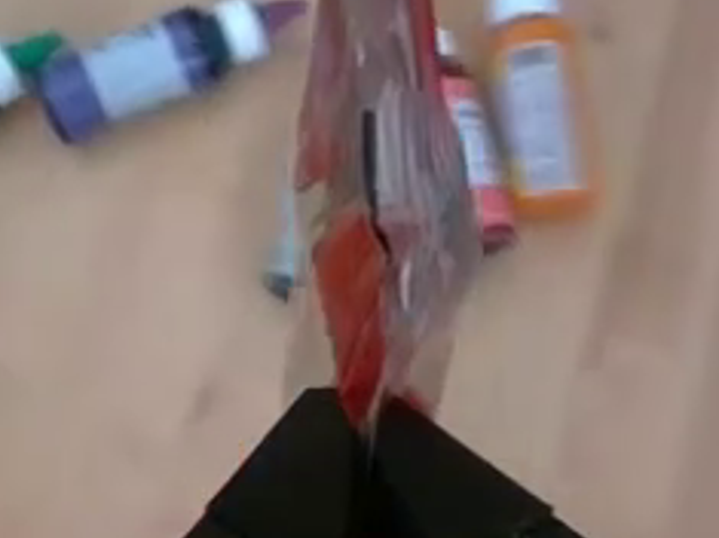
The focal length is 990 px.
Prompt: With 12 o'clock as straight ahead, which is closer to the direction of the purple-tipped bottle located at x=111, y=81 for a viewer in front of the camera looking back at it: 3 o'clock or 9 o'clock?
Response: 3 o'clock

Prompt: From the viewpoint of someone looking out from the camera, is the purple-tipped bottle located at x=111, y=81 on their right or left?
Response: left

